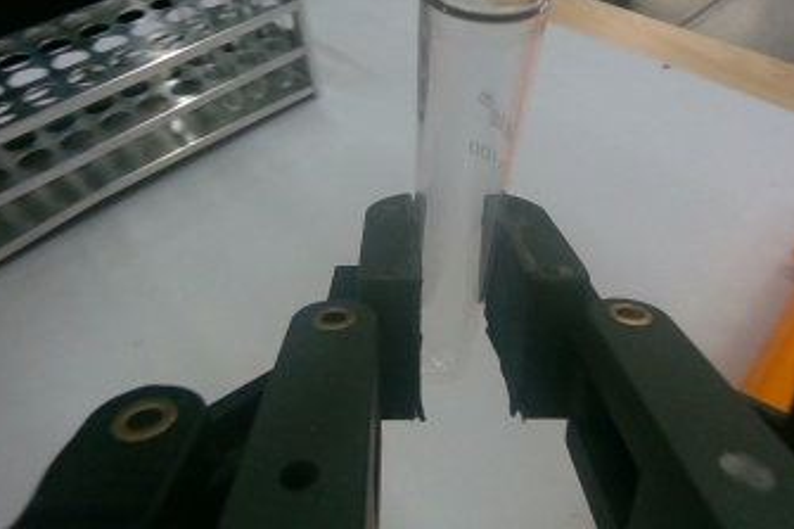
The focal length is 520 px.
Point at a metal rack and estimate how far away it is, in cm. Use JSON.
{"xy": [60, 110], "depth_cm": 26.5}
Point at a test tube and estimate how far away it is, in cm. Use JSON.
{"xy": [482, 43], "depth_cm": 6.5}
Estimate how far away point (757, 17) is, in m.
1.784
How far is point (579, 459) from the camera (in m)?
0.077
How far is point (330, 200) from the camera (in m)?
0.310
